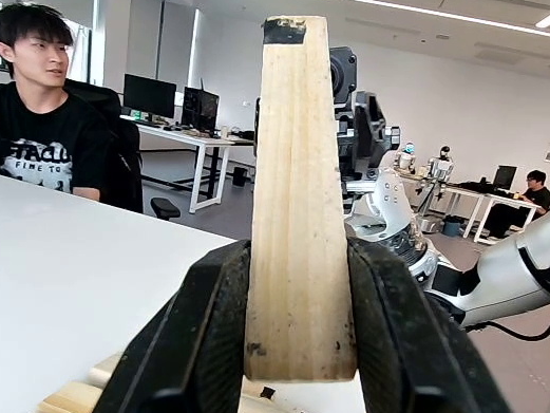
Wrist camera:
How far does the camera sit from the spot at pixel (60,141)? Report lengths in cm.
95.2

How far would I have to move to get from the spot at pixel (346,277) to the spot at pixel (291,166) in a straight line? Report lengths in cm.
3.9

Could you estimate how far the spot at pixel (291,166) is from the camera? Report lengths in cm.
10.2

